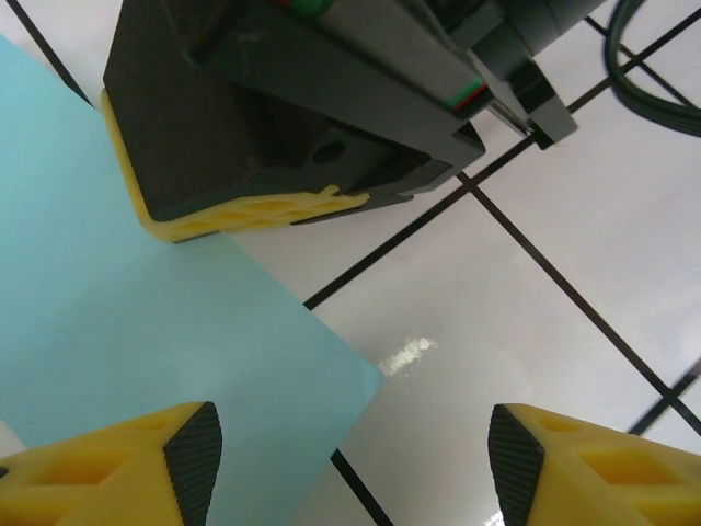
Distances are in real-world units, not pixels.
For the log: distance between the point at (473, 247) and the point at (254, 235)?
8.1 cm
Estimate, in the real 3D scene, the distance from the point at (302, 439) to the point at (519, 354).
7.9 cm
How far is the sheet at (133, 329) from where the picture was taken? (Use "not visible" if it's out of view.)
14.9 cm
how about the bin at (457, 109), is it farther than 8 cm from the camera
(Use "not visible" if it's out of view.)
not visible
